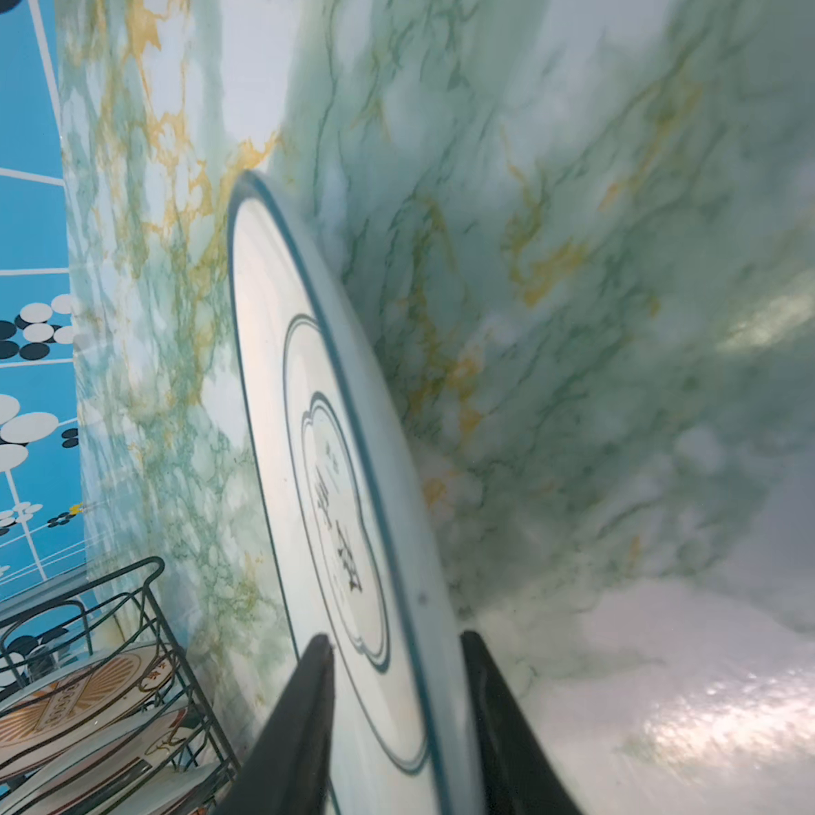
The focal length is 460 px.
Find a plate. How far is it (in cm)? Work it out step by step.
Location: (103, 696)
Opposite edges: (42, 683), (77, 742)
Size in the image = sqrt((77 - 42)^2 + (742 - 683)^2) = 69 px
Actual size ≈ 5.6 cm
Depth = focal length * actual size / size in the image = 460 * 5.6 / 69 = 37.3 cm
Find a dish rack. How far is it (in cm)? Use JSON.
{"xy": [89, 737], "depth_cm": 34.5}
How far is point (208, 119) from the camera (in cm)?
17.4
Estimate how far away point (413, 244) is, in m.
0.121
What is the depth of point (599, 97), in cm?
8.4
